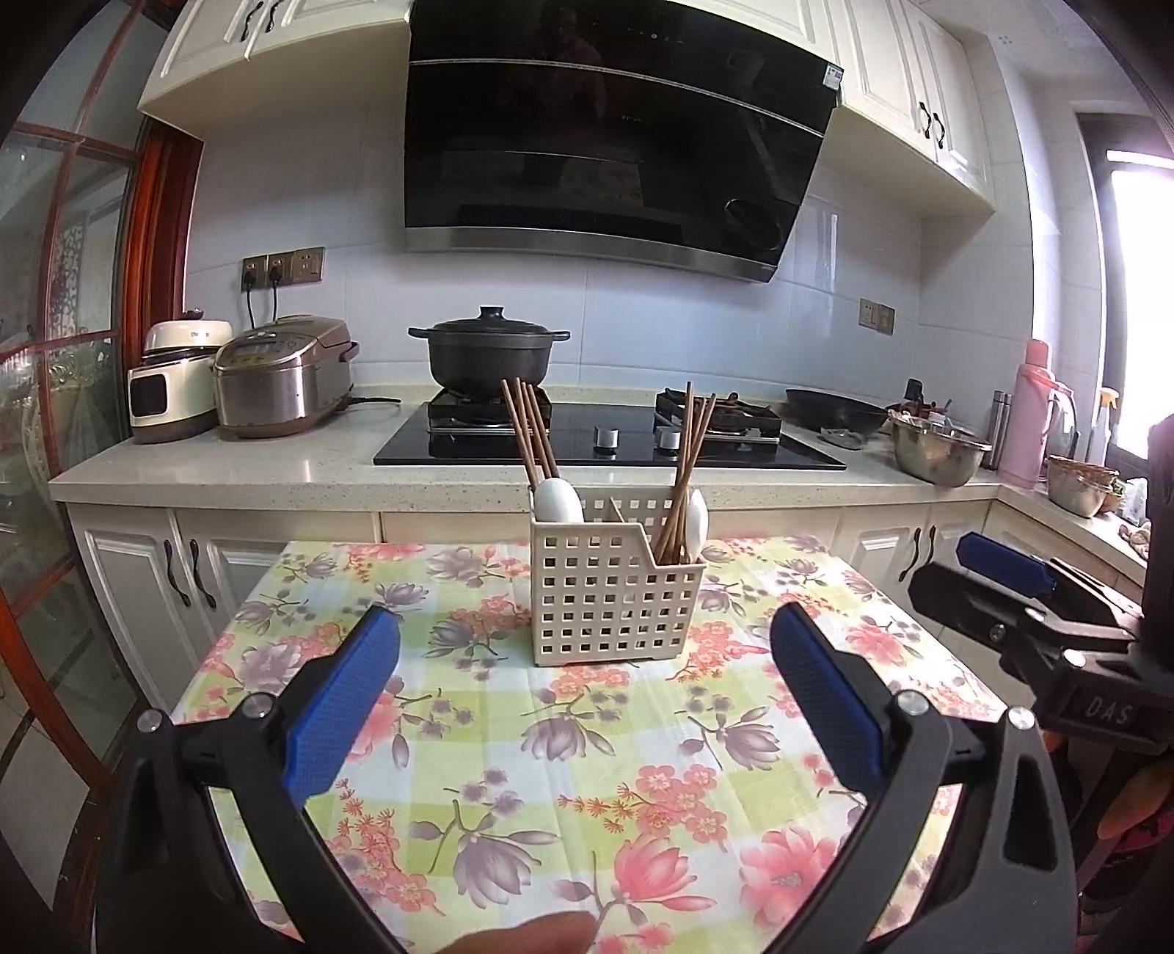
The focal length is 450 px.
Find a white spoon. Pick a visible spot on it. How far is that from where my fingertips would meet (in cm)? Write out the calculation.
Where the fingertips would meet: pixel (584, 601), depth: about 13.1 cm
White spoon: pixel (558, 501), depth: about 33.7 cm
Ahead = object depth - fingertip depth = 33.7 - 13.1 = 20.6 cm
Right of the fingertips: about -2.0 cm
Down from the fingertips: about -2.1 cm
Distance = sqrt(ahead^2 + right^2 + down^2) = sqrt(20.6^2 + (-2.0)^2 + (-2.1)^2) = 20.8 cm
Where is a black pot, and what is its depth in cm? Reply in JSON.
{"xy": [490, 353], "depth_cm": 70.7}
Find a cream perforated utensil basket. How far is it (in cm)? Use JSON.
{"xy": [613, 599], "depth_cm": 36.7}
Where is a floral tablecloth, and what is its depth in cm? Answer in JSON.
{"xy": [558, 742], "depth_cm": 30.4}
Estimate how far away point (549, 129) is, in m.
0.695
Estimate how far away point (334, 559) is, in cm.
51.8
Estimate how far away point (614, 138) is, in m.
0.724
